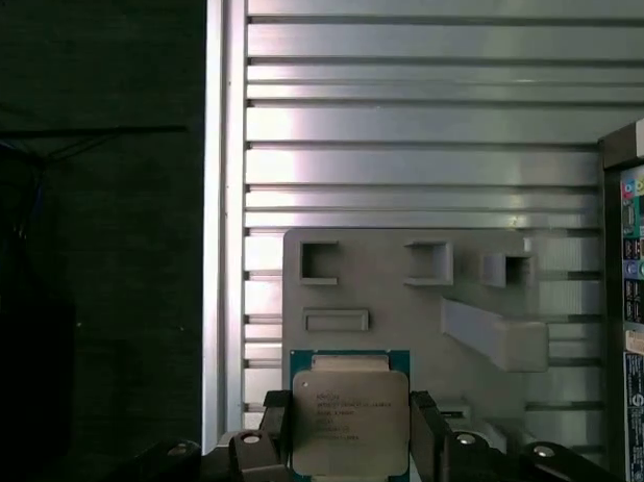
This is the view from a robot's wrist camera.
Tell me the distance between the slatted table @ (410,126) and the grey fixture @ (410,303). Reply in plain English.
Estimated: 162 mm.

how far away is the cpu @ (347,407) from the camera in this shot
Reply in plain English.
Its depth is about 149 mm.

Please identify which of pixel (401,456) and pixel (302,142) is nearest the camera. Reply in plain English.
That's pixel (401,456).

